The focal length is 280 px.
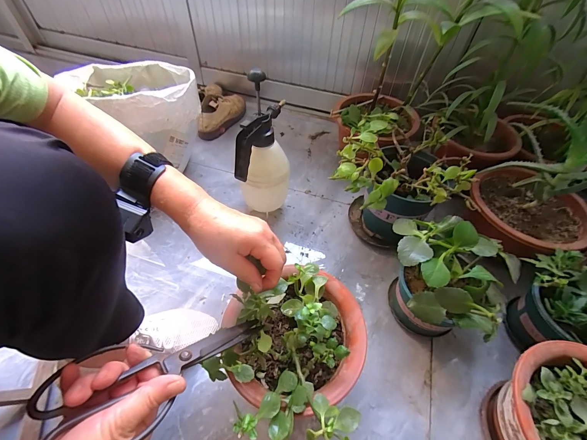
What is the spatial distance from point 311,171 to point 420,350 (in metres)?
0.52

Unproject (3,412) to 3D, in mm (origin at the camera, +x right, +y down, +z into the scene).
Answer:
(-436, 291, 424)

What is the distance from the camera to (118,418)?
211 mm

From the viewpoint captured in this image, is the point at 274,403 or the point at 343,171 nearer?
the point at 274,403

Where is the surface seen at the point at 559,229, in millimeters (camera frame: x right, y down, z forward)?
(525, 19, 555)

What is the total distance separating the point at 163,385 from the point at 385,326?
16.68 inches

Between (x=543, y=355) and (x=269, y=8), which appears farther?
(x=269, y=8)

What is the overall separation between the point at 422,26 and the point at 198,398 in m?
0.93

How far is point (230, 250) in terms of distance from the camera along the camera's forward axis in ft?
0.97

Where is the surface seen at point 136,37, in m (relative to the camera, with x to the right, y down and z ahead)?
(-0.605, -0.704, 1.086)

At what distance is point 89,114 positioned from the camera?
0.972 ft

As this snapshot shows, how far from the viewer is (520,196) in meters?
0.61

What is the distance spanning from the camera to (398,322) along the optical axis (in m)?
0.54

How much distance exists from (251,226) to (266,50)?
1.09 metres

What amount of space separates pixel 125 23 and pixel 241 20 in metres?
0.46

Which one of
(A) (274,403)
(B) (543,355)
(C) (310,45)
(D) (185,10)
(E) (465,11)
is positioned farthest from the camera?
(C) (310,45)

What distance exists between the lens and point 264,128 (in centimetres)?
54.0

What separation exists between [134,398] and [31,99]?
0.28m

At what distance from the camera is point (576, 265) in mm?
453

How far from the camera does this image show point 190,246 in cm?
63.3

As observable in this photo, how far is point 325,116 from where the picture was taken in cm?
97.7

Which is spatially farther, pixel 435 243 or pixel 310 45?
pixel 310 45

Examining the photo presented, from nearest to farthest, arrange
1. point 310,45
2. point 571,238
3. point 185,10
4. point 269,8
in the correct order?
point 571,238
point 185,10
point 269,8
point 310,45
